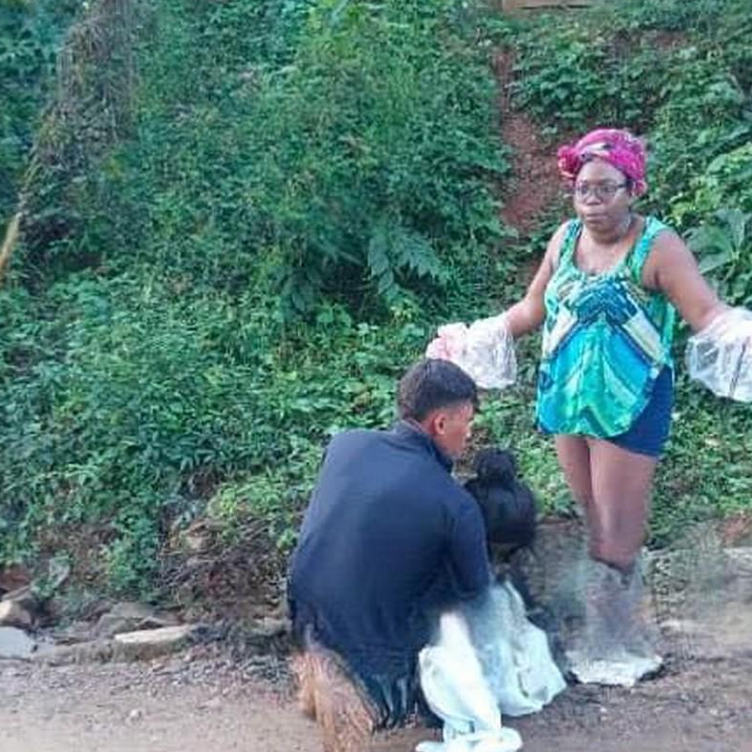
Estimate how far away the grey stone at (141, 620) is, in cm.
605.9
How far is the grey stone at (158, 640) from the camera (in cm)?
579.3
